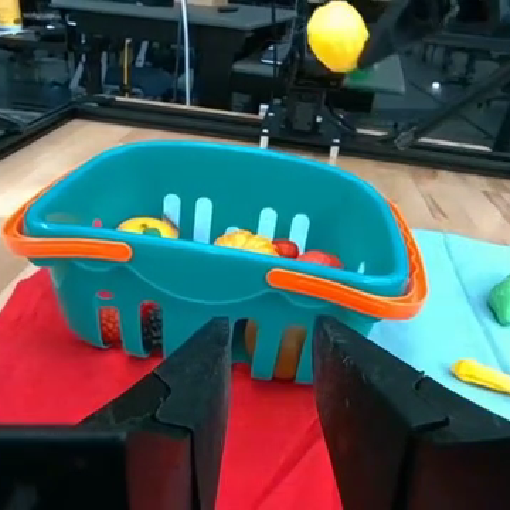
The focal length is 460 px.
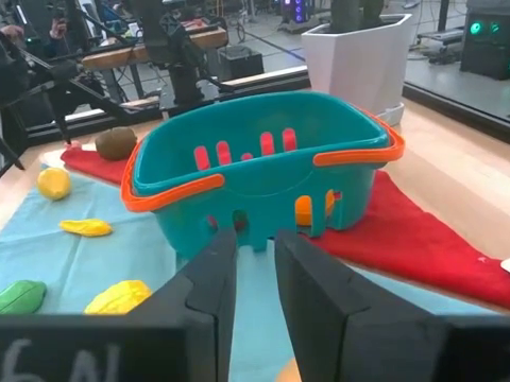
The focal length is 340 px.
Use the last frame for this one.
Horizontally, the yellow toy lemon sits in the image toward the left.
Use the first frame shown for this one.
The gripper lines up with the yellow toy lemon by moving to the right.
